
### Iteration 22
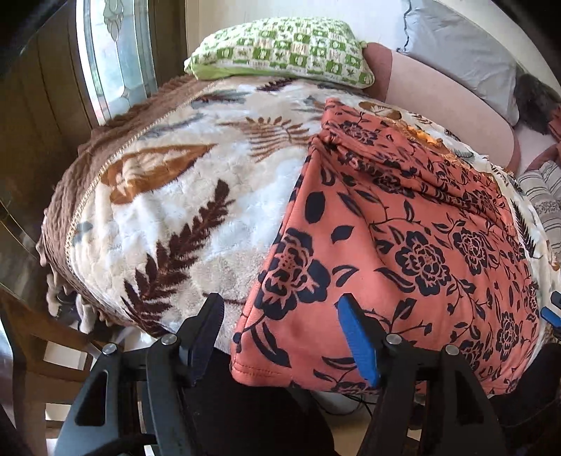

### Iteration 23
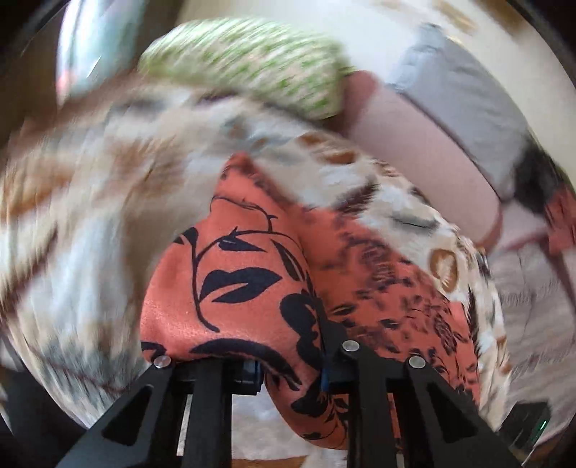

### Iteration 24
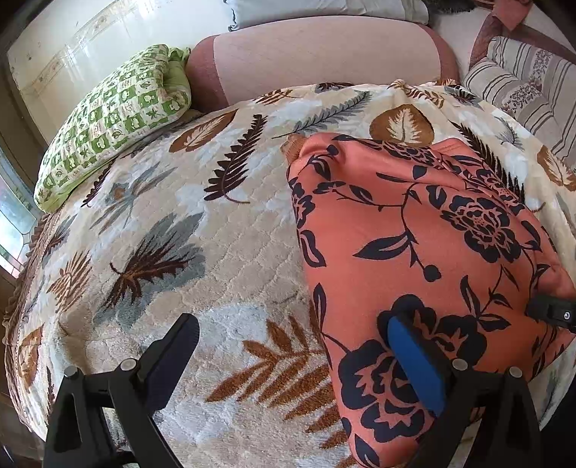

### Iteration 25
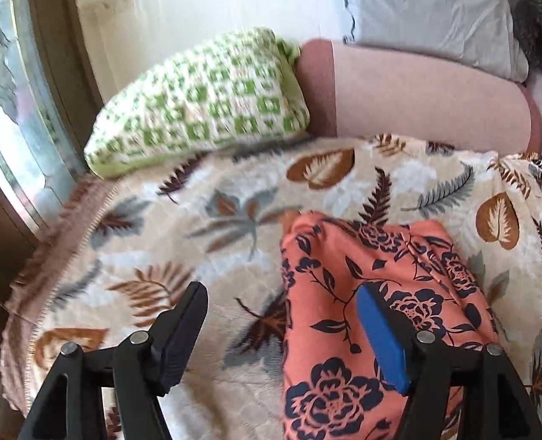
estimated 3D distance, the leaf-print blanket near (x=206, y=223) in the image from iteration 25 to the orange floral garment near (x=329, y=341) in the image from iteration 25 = 0.270 m
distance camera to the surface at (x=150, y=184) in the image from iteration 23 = 0.202 m
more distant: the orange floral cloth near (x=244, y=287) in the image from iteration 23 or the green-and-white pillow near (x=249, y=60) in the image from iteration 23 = The green-and-white pillow
